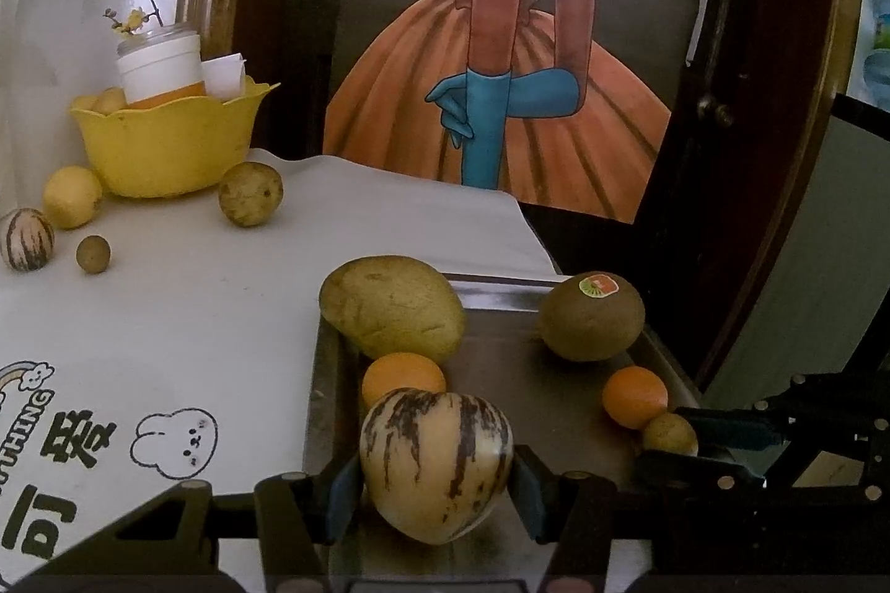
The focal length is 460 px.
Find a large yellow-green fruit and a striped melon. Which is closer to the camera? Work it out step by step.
Large yellow-green fruit: at (391, 303), depth ≈ 20.4 cm
Striped melon: at (436, 456), depth ≈ 13.1 cm
Comparison: 13.1 < 20.4
Answer: striped melon
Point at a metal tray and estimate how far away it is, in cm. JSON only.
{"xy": [549, 398], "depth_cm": 23.3}
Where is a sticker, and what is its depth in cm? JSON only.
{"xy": [597, 286], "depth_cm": 23.6}
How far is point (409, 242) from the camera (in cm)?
36.1
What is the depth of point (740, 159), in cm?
64.4
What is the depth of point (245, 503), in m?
0.096
